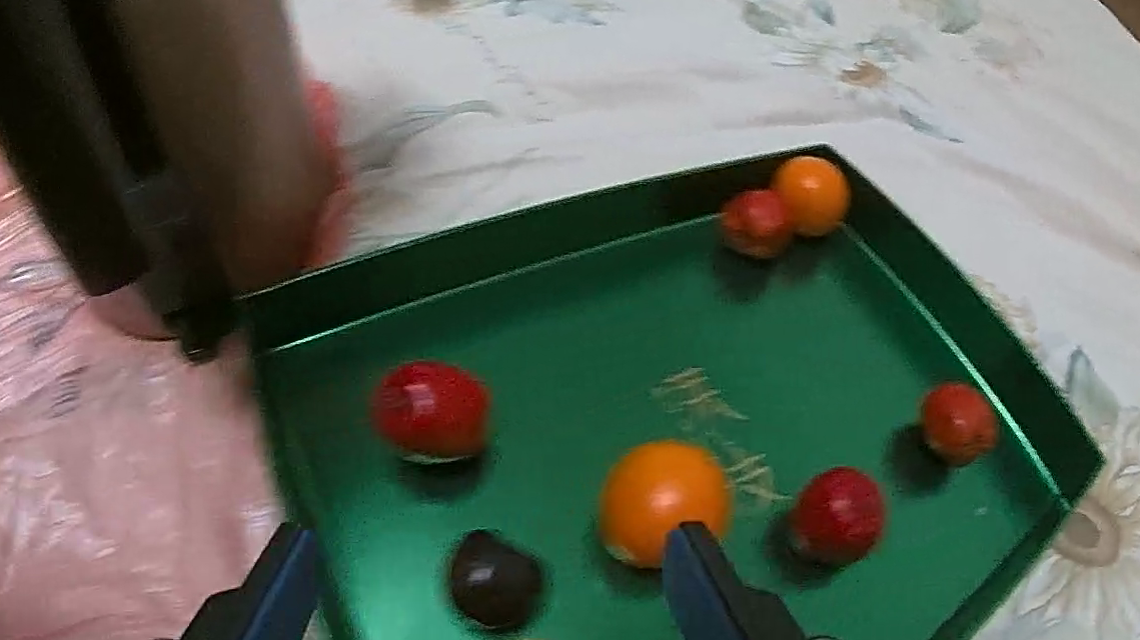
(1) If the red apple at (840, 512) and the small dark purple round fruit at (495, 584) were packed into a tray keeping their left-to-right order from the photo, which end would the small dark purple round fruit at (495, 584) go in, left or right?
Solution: left
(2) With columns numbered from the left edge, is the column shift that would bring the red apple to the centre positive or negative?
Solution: negative
